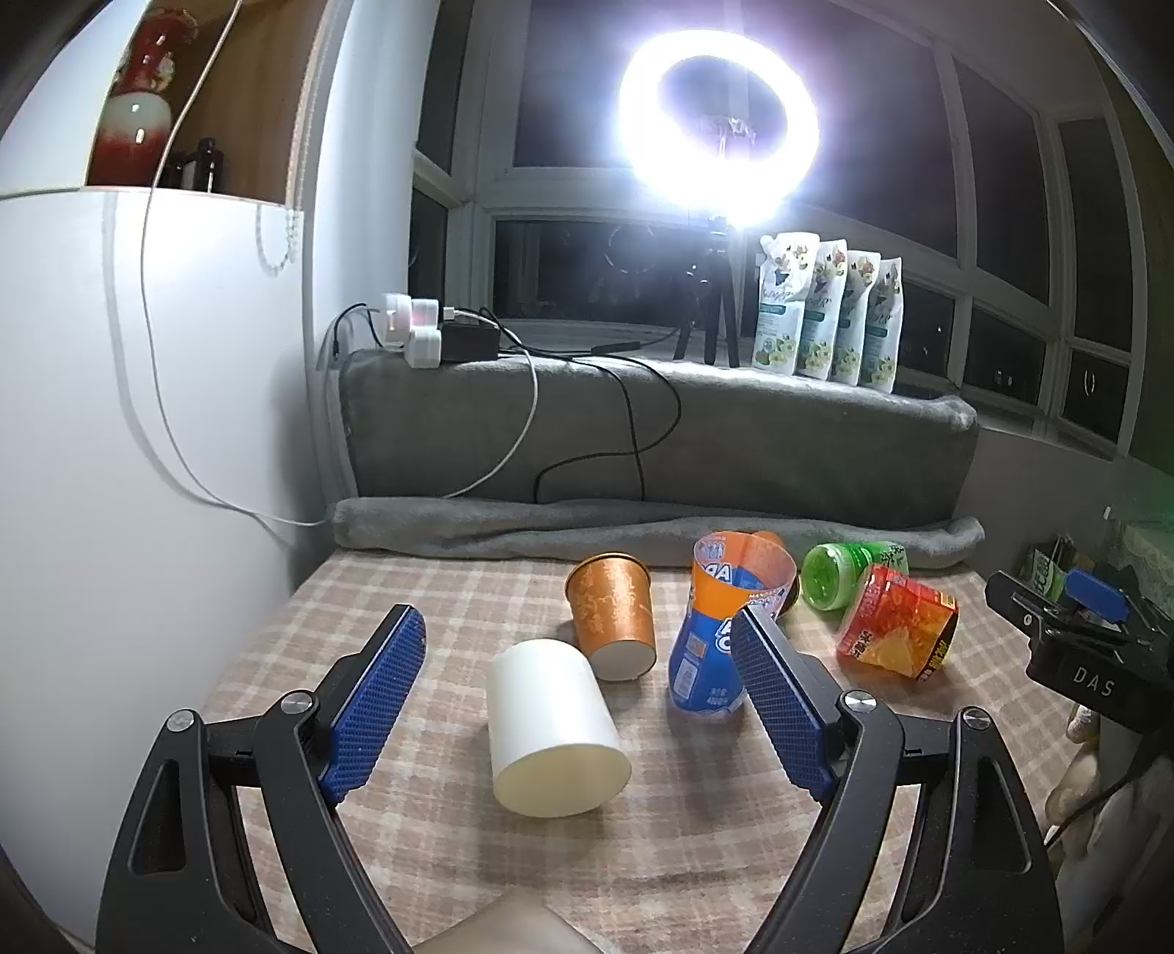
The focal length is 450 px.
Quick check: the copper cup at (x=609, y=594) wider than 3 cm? Yep.
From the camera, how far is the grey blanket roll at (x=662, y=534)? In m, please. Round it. 0.46 m.
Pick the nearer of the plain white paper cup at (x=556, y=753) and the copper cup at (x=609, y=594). The plain white paper cup.
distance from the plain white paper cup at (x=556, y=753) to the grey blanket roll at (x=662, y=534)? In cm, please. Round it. 30 cm.
